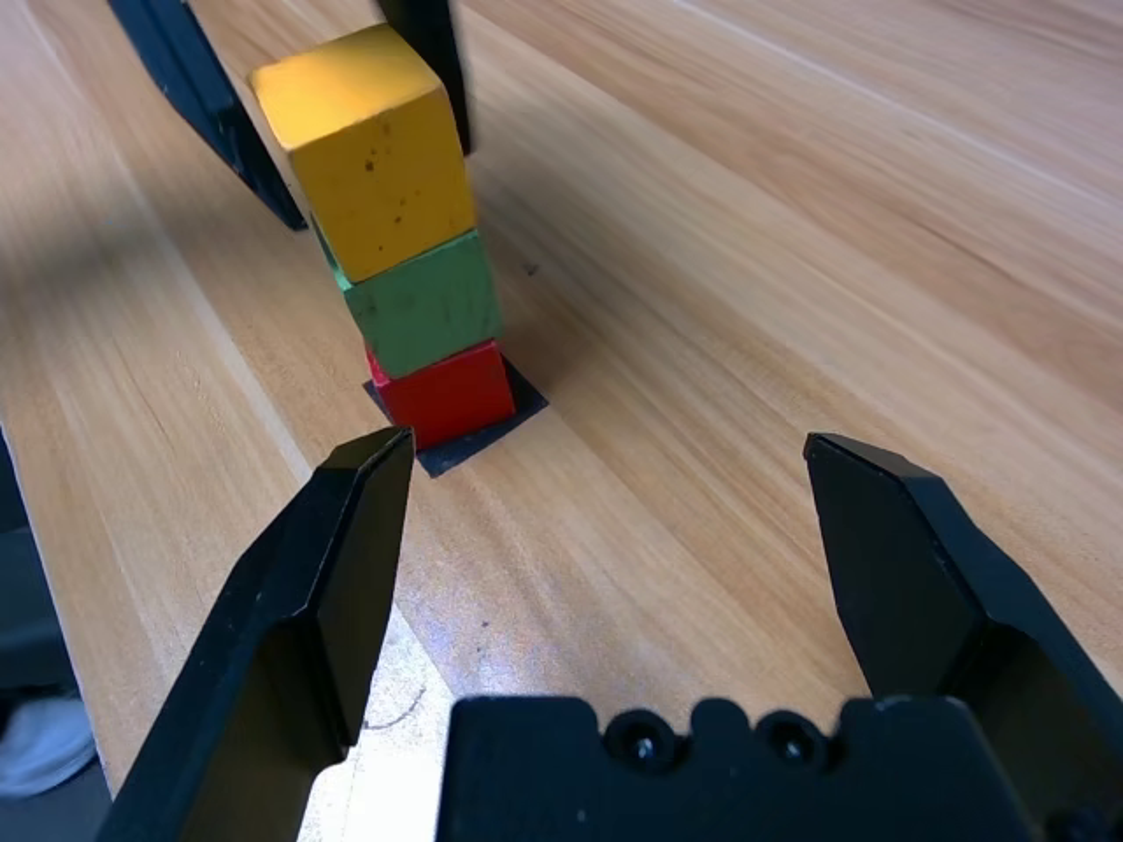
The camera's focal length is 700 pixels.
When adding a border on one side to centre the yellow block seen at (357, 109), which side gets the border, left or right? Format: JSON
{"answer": "left"}

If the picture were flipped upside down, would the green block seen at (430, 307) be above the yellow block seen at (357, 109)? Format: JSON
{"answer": "yes"}

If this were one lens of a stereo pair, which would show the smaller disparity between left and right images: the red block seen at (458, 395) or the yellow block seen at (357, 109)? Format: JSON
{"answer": "the red block"}

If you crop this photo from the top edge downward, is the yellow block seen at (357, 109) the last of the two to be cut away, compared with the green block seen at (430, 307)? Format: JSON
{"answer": "no"}

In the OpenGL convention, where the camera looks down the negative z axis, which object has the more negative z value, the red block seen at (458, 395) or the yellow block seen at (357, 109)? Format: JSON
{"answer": "the red block"}

